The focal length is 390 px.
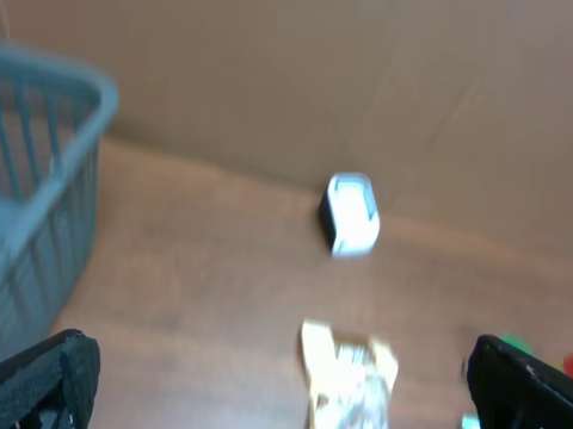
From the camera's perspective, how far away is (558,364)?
2.310 feet

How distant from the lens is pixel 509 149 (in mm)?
720

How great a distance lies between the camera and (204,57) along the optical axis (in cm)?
65.1

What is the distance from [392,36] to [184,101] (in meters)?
0.377

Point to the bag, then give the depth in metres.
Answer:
(349,370), 0.556 metres

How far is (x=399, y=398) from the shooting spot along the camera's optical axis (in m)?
0.581

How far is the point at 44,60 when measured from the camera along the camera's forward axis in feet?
1.434

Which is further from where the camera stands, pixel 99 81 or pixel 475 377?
pixel 99 81

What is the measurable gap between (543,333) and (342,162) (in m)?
0.508

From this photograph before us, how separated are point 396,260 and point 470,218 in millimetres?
222

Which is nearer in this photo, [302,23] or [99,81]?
[99,81]

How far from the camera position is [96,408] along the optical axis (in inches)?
18.39

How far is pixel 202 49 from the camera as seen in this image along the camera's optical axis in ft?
2.097

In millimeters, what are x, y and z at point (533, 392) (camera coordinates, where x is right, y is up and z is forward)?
(46, -34, 73)

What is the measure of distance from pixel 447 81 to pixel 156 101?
51.3 cm

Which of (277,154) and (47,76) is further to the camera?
(277,154)

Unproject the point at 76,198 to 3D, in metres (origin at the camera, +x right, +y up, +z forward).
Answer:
(-0.236, 0.018, 0.430)

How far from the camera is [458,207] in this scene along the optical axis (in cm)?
83.9
